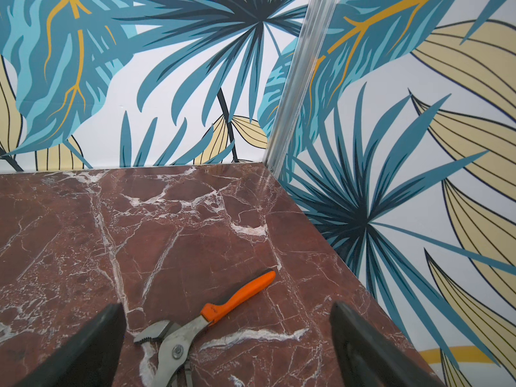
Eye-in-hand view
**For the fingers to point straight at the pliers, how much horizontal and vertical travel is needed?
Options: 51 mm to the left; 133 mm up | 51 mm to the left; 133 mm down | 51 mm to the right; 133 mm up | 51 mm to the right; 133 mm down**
51 mm to the left; 133 mm down

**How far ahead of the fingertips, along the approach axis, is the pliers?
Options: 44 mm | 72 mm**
72 mm

